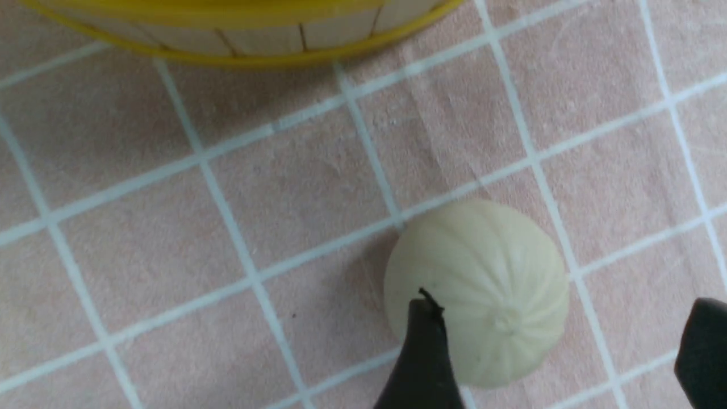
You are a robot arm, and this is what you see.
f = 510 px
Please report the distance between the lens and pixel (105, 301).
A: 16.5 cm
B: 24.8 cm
A
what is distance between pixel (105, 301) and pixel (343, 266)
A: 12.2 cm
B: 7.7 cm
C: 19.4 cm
B
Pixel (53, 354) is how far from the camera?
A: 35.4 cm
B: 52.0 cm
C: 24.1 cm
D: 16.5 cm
D
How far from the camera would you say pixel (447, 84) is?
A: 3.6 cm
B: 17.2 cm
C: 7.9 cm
B
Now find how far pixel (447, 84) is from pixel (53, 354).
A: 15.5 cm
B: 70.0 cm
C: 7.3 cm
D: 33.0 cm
A
